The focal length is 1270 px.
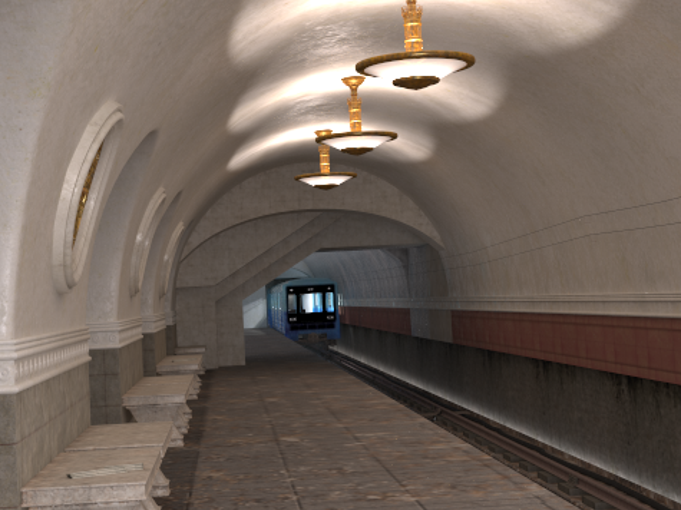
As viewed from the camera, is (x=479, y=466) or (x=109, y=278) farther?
(x=109, y=278)

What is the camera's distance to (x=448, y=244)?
81.0 ft

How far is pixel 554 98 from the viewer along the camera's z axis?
1347 centimetres

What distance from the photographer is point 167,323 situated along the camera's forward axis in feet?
79.0

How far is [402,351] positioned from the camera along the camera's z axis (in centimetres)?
3433

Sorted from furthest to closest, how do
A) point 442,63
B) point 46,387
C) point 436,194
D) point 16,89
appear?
point 436,194, point 442,63, point 46,387, point 16,89

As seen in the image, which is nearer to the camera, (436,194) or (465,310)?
(436,194)

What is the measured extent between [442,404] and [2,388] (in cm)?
2078

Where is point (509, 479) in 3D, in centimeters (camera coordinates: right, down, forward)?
(120, 159, 921)

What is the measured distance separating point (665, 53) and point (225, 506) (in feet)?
16.9

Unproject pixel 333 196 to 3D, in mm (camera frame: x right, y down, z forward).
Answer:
(-144, -1146, 24989)

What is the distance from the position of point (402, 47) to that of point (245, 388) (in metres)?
7.78

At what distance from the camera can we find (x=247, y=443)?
483 inches

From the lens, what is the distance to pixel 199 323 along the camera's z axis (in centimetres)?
2630

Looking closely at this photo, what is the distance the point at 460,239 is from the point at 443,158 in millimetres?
3786

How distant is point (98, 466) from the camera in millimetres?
6952

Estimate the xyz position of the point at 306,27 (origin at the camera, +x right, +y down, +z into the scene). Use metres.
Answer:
(-0.32, -2.12, 11.76)

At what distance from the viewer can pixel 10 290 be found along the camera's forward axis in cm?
619

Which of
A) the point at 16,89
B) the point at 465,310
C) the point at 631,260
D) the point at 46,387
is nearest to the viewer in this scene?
the point at 16,89

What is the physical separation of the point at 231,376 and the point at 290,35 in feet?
40.9

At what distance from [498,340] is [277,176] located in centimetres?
589

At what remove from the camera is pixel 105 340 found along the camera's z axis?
1213 centimetres

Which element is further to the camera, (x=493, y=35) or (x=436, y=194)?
(x=436, y=194)
